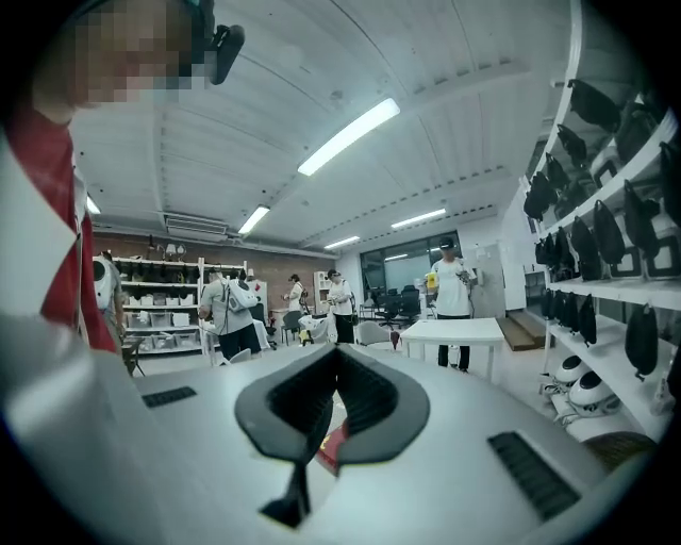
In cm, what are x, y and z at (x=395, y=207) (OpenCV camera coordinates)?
(119.0, -128.2, 320.5)

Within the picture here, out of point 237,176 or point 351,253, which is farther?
point 351,253

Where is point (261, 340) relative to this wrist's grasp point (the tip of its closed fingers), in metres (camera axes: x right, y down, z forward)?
(-1.183, 1.059, 2.072)

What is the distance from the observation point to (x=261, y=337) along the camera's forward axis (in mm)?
2190

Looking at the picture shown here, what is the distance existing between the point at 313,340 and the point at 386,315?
9.654 ft

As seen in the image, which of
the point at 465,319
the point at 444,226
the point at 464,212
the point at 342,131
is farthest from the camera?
the point at 444,226

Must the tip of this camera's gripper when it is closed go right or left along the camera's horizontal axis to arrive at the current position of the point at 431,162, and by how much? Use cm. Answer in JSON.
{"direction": "right", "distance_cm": 137.8}

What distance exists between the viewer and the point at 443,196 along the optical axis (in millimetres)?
2560

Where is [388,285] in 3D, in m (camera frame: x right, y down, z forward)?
(1.582, 0.599, 4.988)

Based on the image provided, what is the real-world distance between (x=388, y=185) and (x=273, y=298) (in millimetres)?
4053

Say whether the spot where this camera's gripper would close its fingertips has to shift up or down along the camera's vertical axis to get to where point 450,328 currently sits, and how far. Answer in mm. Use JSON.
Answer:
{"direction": "down", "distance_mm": 499}

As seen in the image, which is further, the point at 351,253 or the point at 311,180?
the point at 351,253

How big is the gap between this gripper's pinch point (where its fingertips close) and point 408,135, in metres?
2.329

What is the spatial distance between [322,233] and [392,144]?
3165 millimetres

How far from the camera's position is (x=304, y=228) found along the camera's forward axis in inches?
164.21

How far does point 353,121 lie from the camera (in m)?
1.070

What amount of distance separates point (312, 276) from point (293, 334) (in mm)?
2129

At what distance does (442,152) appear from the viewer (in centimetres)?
174.0

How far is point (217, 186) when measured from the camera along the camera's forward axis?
2059 millimetres

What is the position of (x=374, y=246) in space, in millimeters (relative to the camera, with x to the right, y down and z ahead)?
(1118, -671, 5103)

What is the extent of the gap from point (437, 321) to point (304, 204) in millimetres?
2952

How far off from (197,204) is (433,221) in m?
5.771

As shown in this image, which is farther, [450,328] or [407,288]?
[407,288]

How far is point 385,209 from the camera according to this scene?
334.9 centimetres

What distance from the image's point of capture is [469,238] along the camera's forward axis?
3.575 metres

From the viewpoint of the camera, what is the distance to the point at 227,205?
2.625 meters

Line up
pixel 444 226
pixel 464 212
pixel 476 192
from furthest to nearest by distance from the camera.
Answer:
pixel 444 226 → pixel 464 212 → pixel 476 192
